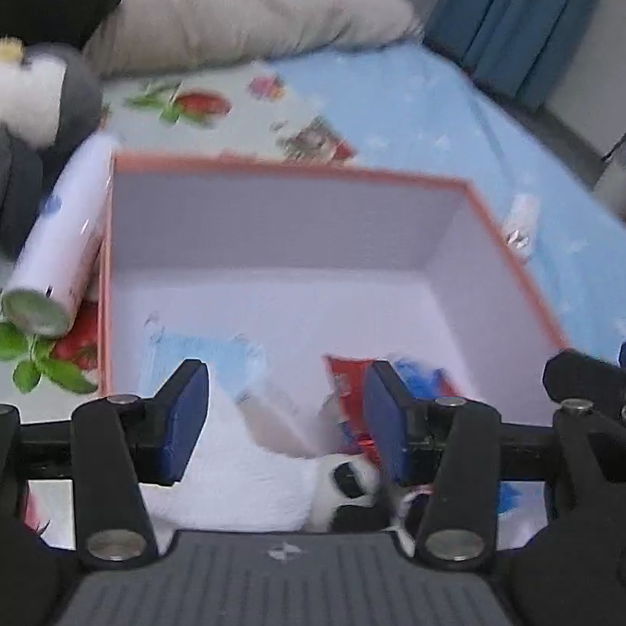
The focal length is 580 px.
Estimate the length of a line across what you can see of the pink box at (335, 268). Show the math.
True span ≈ 18.3 cm
Endpoints: (326, 398), (343, 167)
Apparent span = √((343 - 326)² + (398 - 167)²) = 232 px
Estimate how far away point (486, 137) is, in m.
0.814
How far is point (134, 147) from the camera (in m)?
0.589
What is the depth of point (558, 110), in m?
2.243
